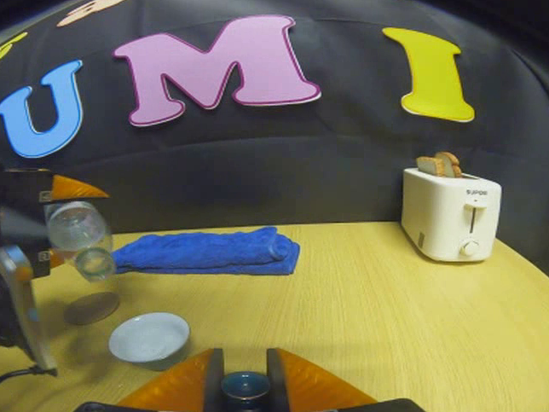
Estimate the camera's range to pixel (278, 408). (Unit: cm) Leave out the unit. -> 7.1
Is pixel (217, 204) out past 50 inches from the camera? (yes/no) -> no
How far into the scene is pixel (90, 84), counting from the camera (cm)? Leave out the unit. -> 49.0
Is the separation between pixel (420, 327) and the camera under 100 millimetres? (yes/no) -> no
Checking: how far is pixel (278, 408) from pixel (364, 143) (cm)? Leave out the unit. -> 55.6
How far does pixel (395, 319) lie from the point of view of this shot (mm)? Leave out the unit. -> 289
